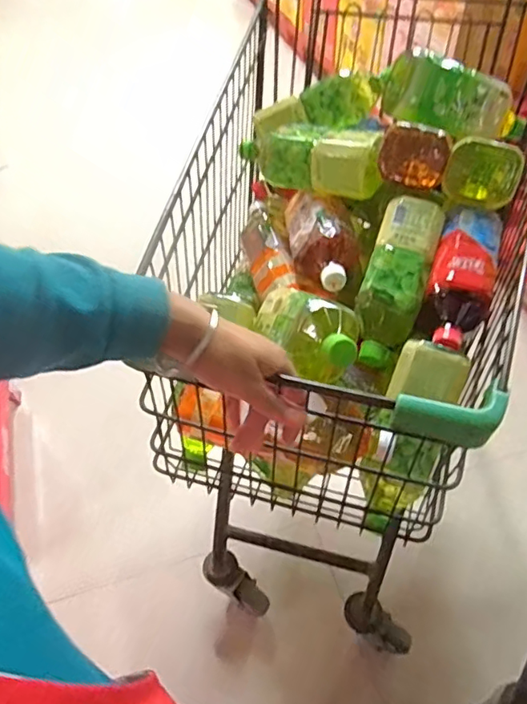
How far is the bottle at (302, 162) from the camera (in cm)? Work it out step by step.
Endpoints: (239, 153), (379, 167)
Real size ≈ 19.8 cm
Size in pixels = √((379 − 239)² + (167 − 153)²) = 141 px
Focal length ≈ 540 px
Distance = focal length × real size ÷ size in pixels = 540 × 19.8 ÷ 141 = 75.8 cm
